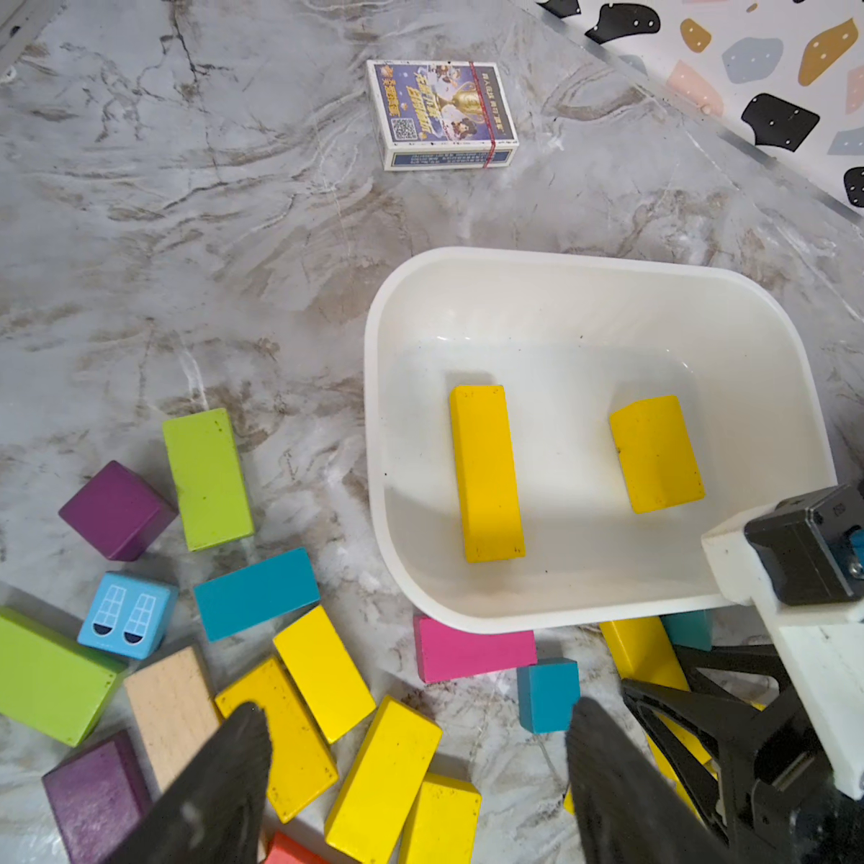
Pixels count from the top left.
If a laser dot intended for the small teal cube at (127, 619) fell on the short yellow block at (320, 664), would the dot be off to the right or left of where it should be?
right

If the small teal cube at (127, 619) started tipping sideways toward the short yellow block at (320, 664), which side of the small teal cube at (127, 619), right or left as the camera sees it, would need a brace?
right

